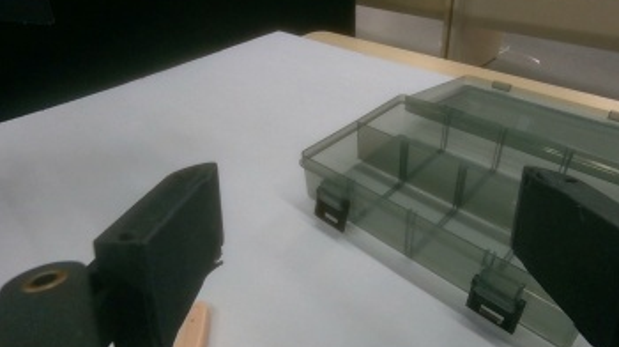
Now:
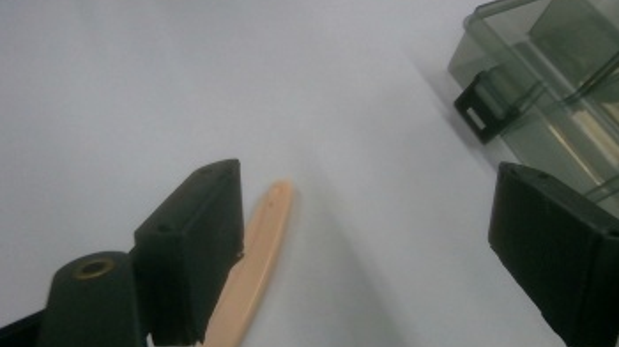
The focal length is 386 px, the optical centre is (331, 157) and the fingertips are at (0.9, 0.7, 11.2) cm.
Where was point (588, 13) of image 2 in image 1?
[389, 136]
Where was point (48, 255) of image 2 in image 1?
out of view
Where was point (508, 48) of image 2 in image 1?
[335, 171]
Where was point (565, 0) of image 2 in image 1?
[366, 133]
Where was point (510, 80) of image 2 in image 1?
[333, 184]
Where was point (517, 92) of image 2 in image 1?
[340, 189]
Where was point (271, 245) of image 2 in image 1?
out of view
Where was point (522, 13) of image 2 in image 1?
[341, 147]
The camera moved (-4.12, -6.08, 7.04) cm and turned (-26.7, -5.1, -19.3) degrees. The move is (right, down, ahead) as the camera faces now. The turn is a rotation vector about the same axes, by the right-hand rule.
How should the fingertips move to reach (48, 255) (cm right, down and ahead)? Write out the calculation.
Same point in image 1: out of view, so can't triangulate
Depth by eye ≈ 14.9 cm
Right of the camera ≈ -11.1 cm
Down from the camera ≈ 3.8 cm
Offset = (right, down, depth) − fingertips = (-11.1, 3.8, 14.9) − (0.9, 0.7, 11.2) = (-12.0, 3.1, 3.7) cm
Between the fingers? no
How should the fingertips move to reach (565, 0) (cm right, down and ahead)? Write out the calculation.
Same point in image 1: (366, 133)
Lens distortion: small
Corrected for the turn = (366, 133) rotated by (26.7, 5.1, 19.3) degrees = (449, -43)
Shift in x = 449 − 565 = -116 px
Pixels from centre = 449 − 331 = 118 px
Depth = (focal length × move right − pixels from centre × move ahead) ÷ shift = (386 × (-4.12) − 118 × 7.04) ÷ (-116) = (-1590.32 − 830.72) ÷ (-116) = -2421.04 ÷ (-116) = 20.9 cm
Right of the camera ≈ 12.8 cm
Down from the camera ≈ -8.6 cm
Offset = (right, down, depth) − fingertips = (12.8, -8.6, 20.9) − (0.9, 0.7, 11.2) = (11.9, -9.3, 9.7) cm
Between the fingers? no
